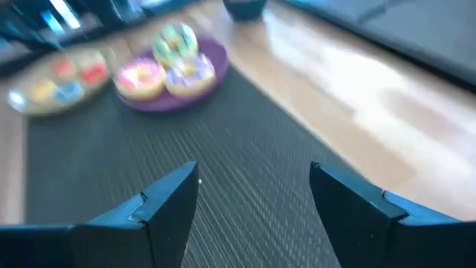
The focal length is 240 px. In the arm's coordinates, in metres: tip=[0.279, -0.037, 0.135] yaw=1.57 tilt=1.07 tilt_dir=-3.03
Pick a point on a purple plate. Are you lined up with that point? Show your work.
Purple plate: pixel (167, 103)
Going straight down, the gripper lands at: (282, 257)
Offset right in the picture ≈ -0.148 m
Offset up in the picture ≈ 0.219 m
Picture right, in the arm's axes = (cos(yaw), sin(yaw)) = (cos(1.57), sin(1.57)) = (0.001, 1.000)
Picture up, in the arm's axes = (-sin(yaw), cos(yaw)) = (-1.000, 0.001)
Move = offset right × picture right + offset up × picture up = -0.148 × (0.001, 1.000) + 0.219 × (-1.000, 0.001) = (-0.219, -0.148) m
Target = tip + move = (0.279, -0.037) + (-0.219, -0.148) = (0.060, -0.185) m
Distance to move = √((-0.219)² + (-0.148)²) = 0.264 m
Lined up (within 0.02 m)? 0.264 ≥ 0.02, so no
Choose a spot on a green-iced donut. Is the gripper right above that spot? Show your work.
Green-iced donut: pixel (175, 45)
Going straight down, the gripper lands at: (282, 257)
Offset right in the picture ≈ -0.147 m
Offset up in the picture ≈ 0.347 m
Picture right, in the arm's axes = (cos(yaw), sin(yaw)) = (cos(1.57), sin(1.57)) = (0.001, 1.000)
Picture up, in the arm's axes = (-sin(yaw), cos(yaw)) = (-1.000, 0.001)
Move = offset right × picture right + offset up × picture up = -0.147 × (0.001, 1.000) + 0.347 × (-1.000, 0.001) = (-0.347, -0.147) m
Target = tip + move = (0.279, -0.037) + (-0.347, -0.147) = (-0.068, -0.184) m
Distance to move = √((-0.347)² + (-0.147)²) = 0.377 m
Lined up (within 0.02 m)? 0.377 ≥ 0.02, so no
